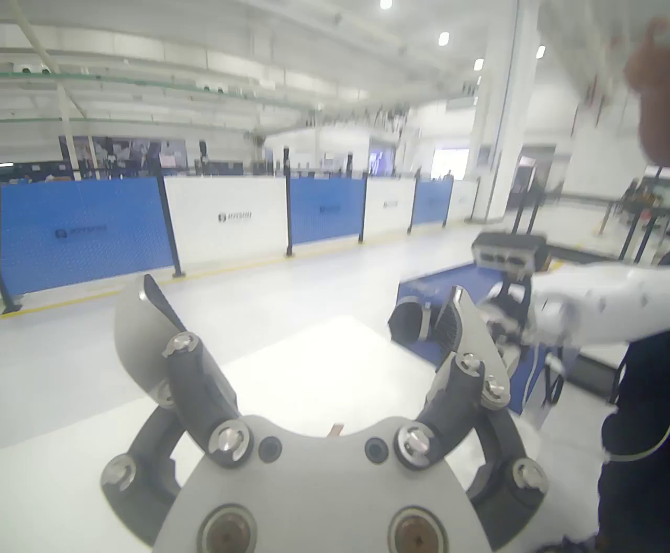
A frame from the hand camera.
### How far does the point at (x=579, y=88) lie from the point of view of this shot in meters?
about 5.16 m

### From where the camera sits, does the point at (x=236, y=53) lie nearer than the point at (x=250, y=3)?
no

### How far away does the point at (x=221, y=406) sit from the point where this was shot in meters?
about 0.07 m

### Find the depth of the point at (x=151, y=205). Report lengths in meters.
about 2.57 m

